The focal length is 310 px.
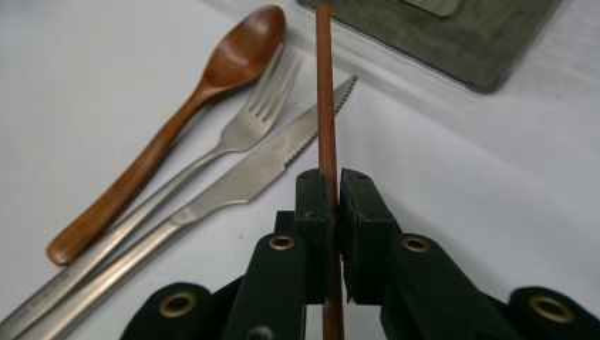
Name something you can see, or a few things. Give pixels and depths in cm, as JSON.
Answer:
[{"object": "knife", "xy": [270, 160], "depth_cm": 16.0}, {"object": "metal fork", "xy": [248, 120], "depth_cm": 17.4}, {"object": "brown chopstick", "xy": [323, 93], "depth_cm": 11.9}, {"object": "wooden spoon", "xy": [175, 120], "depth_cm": 16.9}]

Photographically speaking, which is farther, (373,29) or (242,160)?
(373,29)

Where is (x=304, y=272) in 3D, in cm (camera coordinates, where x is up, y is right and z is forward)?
(-2.0, 0.1, 6.0)

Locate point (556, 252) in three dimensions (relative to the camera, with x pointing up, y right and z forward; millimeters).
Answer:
(-33, 104, 124)

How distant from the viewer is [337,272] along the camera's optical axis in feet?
0.288

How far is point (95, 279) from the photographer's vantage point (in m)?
0.139

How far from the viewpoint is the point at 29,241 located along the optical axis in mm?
158

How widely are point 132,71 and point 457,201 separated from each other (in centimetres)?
21.2

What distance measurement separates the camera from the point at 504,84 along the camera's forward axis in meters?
0.165

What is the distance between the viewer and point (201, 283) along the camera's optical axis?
137mm

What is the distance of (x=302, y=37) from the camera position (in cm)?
20.2

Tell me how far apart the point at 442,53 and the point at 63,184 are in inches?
8.67

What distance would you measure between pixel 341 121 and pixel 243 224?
0.245ft

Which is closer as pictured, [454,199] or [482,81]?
[454,199]

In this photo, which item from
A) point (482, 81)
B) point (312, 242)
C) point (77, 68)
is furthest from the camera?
point (77, 68)

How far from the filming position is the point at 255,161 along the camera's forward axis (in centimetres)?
16.1

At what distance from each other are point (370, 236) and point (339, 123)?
0.341ft

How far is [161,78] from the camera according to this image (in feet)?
0.659
